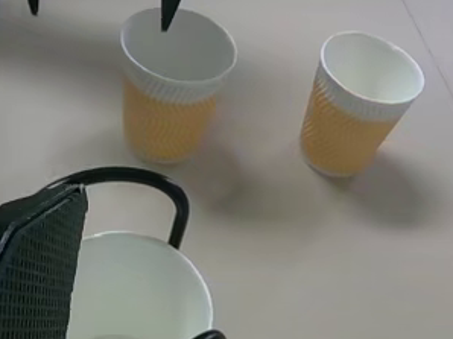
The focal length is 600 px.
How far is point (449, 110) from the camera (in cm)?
53.0
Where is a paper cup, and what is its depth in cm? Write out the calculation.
Position in the image: (367, 79)
Edges: (307, 161), (390, 43)
Size in the image = sqrt((390 - 307)^2 + (161 - 43)^2) = 144 px
Physical size ≈ 10.2 cm
Distance from the camera = focal length * physical size / size in the image = 600 * 10.2 / 144 = 42.5 cm
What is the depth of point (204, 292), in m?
0.241
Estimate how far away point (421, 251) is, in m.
0.417
